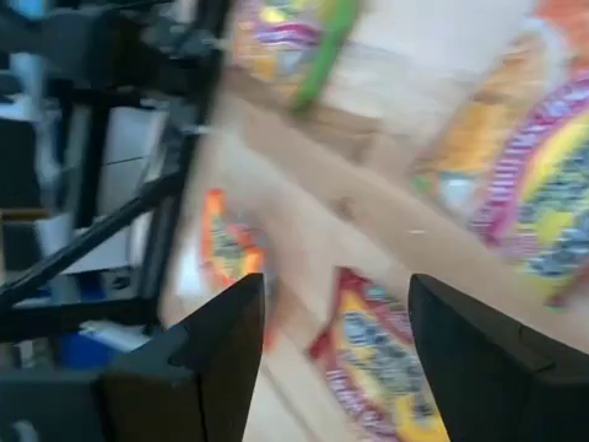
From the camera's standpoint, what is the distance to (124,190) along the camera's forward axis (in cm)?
92.1

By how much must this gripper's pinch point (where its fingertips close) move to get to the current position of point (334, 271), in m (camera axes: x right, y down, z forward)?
(0.021, 0.023, 0.225)

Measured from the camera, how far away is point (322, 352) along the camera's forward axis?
0.340 metres

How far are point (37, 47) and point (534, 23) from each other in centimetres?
46.8

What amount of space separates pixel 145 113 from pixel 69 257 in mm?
432

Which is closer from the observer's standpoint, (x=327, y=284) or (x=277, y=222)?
(x=327, y=284)

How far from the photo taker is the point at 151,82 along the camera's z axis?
1.593ft

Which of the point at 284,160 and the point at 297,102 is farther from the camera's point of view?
the point at 284,160

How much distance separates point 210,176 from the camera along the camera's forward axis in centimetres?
51.3

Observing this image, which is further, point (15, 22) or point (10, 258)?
point (10, 258)

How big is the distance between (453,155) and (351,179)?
109mm

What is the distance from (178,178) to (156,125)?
0.141 m

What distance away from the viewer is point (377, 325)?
0.252m

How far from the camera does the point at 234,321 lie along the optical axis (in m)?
0.076

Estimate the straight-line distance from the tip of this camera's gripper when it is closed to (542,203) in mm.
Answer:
128

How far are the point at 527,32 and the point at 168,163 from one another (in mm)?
463

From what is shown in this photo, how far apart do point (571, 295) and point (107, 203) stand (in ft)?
3.043

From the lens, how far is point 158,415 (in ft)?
0.152

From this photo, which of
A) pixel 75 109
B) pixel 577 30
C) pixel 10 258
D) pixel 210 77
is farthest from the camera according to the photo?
pixel 10 258

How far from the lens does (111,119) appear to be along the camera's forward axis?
841 mm

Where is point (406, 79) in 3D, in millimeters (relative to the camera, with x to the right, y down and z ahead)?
(80, -101, 281)

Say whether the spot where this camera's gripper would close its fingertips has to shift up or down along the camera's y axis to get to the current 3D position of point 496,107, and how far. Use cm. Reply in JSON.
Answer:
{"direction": "up", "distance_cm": 7.8}

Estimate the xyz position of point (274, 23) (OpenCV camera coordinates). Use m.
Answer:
(-0.018, -0.177, 0.358)

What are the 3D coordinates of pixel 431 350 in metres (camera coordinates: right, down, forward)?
(0.031, 0.030, 0.090)

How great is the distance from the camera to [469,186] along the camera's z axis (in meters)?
0.212

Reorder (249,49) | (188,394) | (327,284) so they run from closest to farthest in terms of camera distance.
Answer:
(188,394) < (327,284) < (249,49)

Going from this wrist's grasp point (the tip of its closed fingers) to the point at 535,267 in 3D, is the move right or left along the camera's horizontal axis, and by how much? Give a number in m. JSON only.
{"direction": "right", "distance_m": 0.101}
